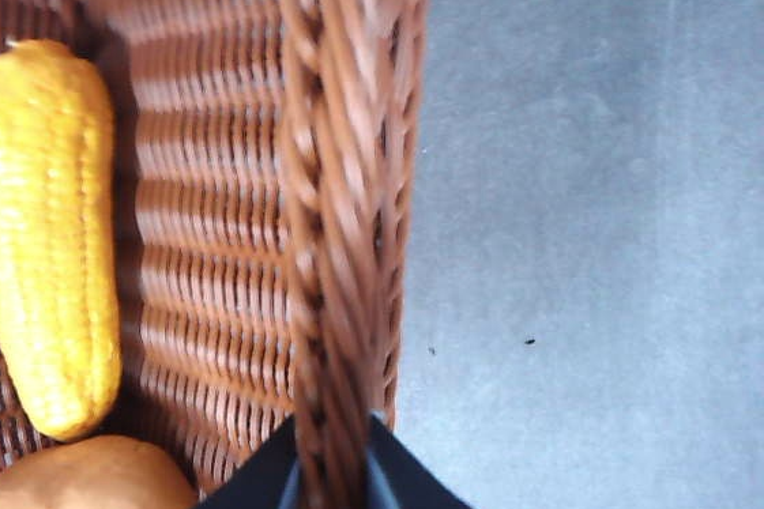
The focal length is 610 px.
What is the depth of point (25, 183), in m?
0.189
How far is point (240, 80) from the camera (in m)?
0.175
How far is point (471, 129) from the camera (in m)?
0.332
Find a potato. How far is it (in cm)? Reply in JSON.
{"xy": [85, 491], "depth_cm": 19.2}
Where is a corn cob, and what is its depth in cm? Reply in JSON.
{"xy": [46, 229], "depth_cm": 19.4}
